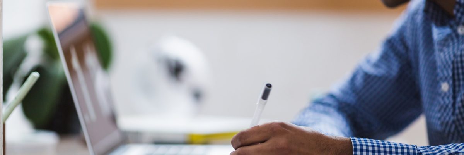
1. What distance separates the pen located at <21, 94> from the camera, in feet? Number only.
5.3
